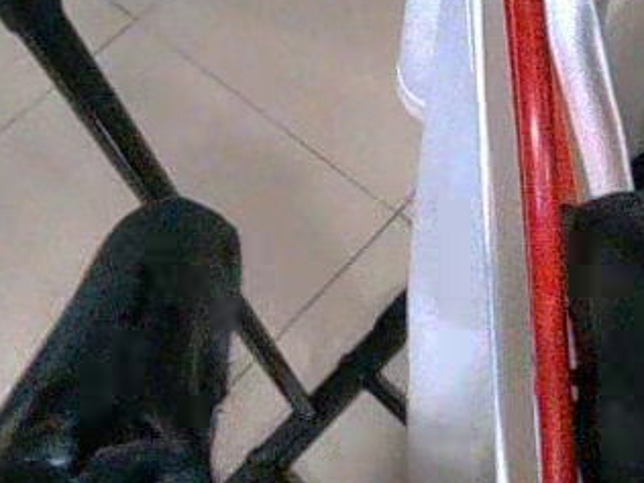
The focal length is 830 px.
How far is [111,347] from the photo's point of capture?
72 millimetres

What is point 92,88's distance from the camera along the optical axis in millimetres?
401

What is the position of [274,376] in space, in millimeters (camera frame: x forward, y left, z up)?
(758, 42, -120)

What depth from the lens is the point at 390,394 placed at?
2.931 ft

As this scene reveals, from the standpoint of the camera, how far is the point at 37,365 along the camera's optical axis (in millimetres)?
74

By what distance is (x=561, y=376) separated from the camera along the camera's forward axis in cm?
9.0

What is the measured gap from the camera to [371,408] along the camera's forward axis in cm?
89.9

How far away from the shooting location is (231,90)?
1.116 meters

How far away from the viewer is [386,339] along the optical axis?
3.010 feet

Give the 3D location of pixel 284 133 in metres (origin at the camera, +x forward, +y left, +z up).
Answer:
(1.070, 0.047, 0.142)

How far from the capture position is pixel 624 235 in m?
0.085
